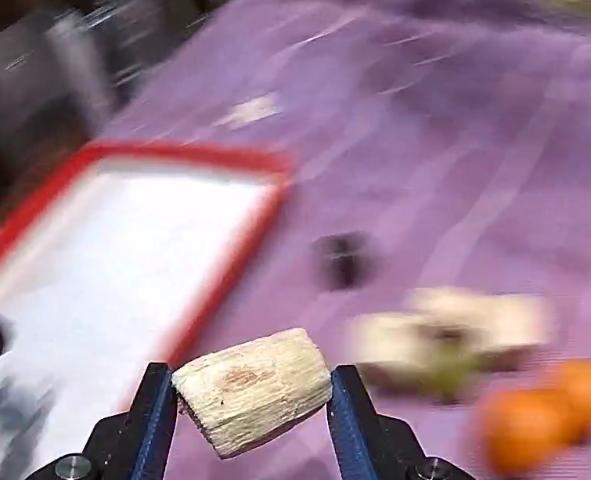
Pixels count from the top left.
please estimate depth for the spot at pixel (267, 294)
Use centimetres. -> 26.8 centimetres
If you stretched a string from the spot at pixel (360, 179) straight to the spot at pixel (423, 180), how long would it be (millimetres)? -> 43 millimetres
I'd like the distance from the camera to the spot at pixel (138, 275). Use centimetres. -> 29.9 centimetres
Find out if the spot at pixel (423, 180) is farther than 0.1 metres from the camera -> yes
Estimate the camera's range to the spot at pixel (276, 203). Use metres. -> 0.301 metres
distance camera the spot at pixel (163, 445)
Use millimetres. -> 96 millimetres
